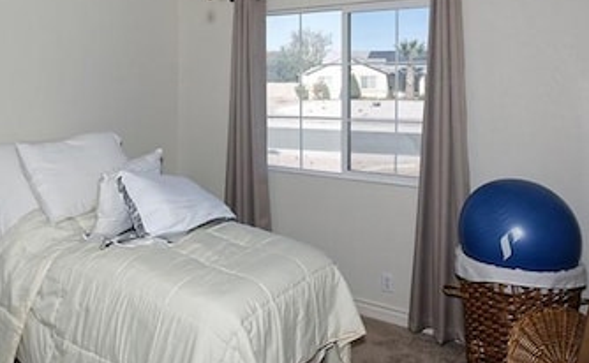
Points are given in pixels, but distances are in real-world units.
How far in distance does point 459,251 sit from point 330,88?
1412mm

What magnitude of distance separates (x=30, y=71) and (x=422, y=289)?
269cm

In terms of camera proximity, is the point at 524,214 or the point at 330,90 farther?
the point at 330,90

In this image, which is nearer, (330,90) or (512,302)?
(512,302)

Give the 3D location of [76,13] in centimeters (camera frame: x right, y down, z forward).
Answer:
(-144, -111, 335)

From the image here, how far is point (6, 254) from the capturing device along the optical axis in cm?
250

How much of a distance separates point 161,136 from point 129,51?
704mm

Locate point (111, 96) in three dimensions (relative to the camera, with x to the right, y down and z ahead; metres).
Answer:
(-1.29, -0.61, 3.67)

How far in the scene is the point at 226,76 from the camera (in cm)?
397

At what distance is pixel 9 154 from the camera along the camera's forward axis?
2822mm

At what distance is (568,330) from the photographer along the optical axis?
230cm

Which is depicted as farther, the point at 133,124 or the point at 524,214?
the point at 133,124

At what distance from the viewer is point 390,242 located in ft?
11.4

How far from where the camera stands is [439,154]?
310 centimetres

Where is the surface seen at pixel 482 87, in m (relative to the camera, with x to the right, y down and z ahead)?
(1.05, -0.54, 3.07)

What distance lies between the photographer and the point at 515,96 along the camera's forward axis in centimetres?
299

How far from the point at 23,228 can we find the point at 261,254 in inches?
47.2

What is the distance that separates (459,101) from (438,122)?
0.16 meters

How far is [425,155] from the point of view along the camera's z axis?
10.3ft

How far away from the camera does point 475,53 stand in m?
3.06

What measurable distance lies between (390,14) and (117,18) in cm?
188

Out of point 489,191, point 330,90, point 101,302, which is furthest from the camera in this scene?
point 330,90

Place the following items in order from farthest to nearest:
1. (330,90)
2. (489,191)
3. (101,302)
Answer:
(330,90) > (489,191) > (101,302)
